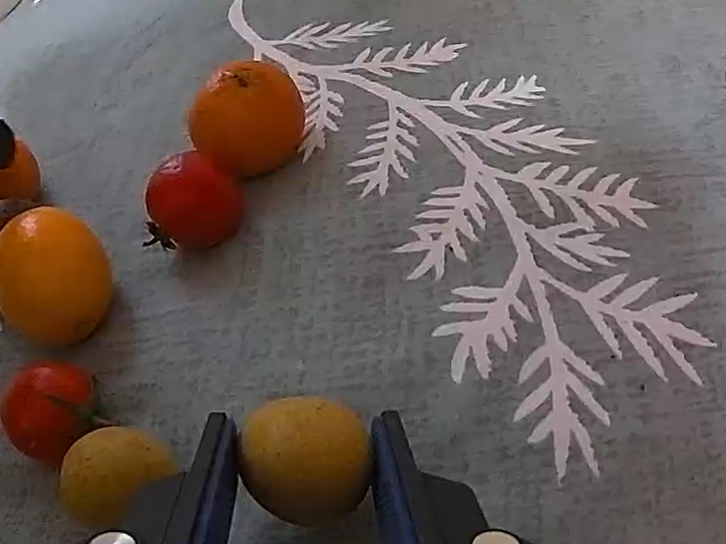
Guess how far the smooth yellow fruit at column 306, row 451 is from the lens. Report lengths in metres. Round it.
Around 0.11 m.
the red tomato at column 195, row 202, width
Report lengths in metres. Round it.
Around 0.03 m.
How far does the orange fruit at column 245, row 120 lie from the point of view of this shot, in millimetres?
Around 189 mm.
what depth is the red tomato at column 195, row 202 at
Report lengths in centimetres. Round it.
Around 18 cm.
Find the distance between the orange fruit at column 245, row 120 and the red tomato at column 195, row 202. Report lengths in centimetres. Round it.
Around 3 cm.
